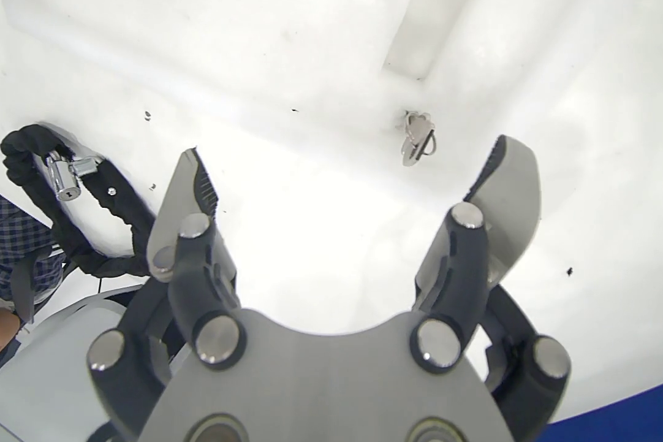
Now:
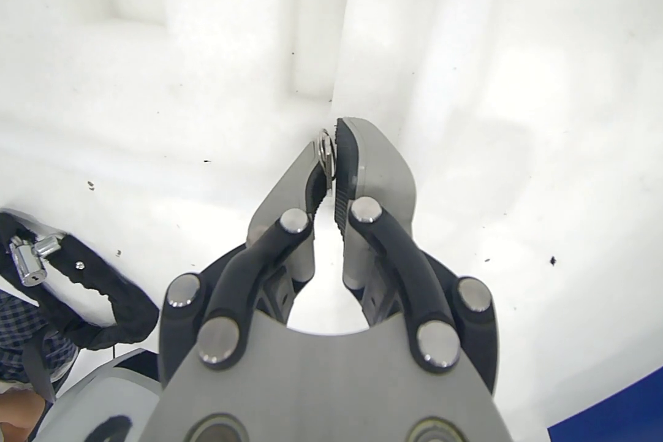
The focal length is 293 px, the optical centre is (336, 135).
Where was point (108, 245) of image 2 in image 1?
[144, 177]
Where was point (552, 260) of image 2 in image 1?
[569, 271]
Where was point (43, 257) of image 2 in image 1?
[79, 176]
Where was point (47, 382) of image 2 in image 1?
[30, 303]
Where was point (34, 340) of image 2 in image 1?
[26, 260]
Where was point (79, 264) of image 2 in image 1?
[111, 190]
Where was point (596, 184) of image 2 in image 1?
[632, 207]
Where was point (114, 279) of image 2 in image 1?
[142, 211]
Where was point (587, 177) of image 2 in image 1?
[626, 199]
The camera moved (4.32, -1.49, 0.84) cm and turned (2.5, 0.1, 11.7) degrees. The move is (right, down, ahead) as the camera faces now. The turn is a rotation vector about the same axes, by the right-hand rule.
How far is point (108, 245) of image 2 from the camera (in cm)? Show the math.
In image 1: (144, 177)
Lens distortion: too large to triangulate
Depth ≈ 26.7 cm
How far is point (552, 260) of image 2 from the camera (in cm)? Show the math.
In image 1: (569, 271)
Lens distortion: too large to triangulate
Depth ≈ 19.6 cm
